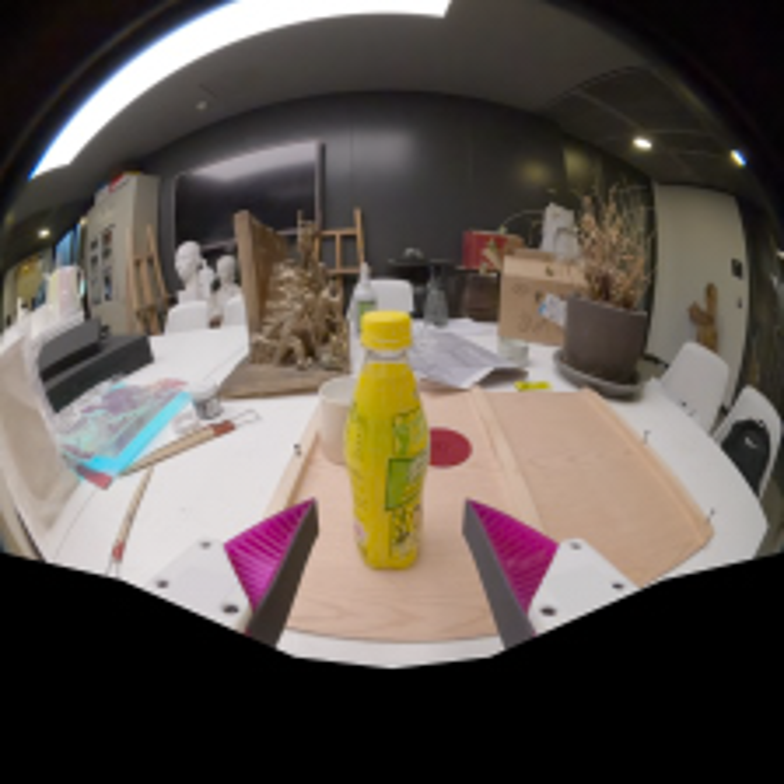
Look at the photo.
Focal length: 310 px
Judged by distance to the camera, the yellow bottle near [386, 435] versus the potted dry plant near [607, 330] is closer.
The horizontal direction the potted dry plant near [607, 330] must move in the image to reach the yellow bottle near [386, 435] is left.
